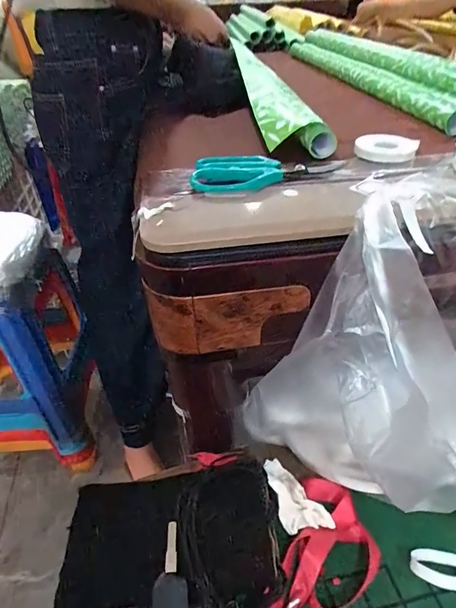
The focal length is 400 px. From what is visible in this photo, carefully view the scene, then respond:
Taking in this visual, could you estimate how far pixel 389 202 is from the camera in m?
0.319

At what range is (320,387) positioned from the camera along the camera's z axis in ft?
1.144

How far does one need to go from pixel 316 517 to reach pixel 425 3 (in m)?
1.488

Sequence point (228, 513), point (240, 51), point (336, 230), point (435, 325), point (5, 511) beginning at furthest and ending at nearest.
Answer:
point (5, 511)
point (240, 51)
point (228, 513)
point (336, 230)
point (435, 325)

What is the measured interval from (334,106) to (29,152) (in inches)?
50.31

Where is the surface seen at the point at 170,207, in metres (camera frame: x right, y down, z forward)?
(-0.049, -0.082, 0.342)

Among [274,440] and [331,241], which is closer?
[331,241]

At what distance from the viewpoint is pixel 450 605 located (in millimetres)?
333

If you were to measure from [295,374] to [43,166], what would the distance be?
5.162 ft

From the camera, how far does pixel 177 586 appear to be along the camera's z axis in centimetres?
33.3

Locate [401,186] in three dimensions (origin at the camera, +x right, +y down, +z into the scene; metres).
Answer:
(0.151, -0.102, 0.347)

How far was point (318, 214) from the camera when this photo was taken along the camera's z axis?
1.091ft

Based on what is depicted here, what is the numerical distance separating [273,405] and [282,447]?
4.04 inches

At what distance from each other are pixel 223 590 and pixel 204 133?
0.533 meters

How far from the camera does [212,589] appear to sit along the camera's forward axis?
334mm

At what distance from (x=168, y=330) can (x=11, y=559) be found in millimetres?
793

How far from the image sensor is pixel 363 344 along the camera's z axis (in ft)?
0.890

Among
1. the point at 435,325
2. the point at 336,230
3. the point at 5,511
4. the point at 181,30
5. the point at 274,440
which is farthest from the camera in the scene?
the point at 5,511

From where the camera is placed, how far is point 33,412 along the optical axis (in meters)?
0.865

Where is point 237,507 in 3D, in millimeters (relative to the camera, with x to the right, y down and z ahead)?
(9, 187, 368)

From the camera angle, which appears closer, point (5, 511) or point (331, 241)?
point (331, 241)

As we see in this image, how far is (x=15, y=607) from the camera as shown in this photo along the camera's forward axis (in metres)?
0.766

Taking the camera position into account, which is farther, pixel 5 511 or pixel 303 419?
pixel 5 511
